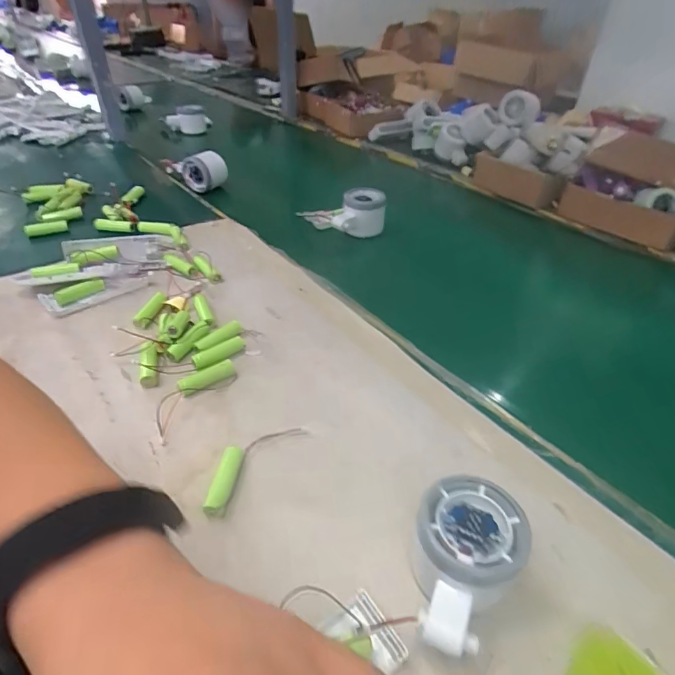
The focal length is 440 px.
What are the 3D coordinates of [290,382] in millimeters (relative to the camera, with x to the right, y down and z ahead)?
(-42, 40, 396)

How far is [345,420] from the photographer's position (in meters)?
0.358

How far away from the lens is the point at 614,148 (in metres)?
0.635

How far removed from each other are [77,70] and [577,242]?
6.686ft

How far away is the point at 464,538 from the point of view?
0.236 meters

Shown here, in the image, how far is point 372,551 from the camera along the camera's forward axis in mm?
276

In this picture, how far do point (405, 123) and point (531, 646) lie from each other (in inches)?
39.04

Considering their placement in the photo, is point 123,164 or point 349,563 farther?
point 123,164

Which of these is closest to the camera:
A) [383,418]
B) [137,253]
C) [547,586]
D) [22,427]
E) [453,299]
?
[22,427]

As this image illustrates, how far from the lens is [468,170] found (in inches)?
33.17

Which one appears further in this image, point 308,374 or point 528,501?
point 308,374

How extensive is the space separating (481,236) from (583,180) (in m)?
0.172

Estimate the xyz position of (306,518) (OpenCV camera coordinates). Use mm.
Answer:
(-20, 119, 291)

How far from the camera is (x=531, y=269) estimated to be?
2.374 ft

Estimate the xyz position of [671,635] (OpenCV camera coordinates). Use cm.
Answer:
(18.2, 16.2, 24.1)

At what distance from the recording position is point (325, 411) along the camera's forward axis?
36.6 centimetres

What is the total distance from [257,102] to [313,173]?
31.7cm

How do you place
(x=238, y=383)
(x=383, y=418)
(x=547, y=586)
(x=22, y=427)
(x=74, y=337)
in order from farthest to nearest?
(x=74, y=337), (x=238, y=383), (x=383, y=418), (x=547, y=586), (x=22, y=427)

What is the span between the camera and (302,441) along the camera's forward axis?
1.123 feet

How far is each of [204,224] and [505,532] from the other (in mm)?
560

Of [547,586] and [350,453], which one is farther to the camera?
[350,453]

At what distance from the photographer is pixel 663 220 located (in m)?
0.592

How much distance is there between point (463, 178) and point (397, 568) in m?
0.734
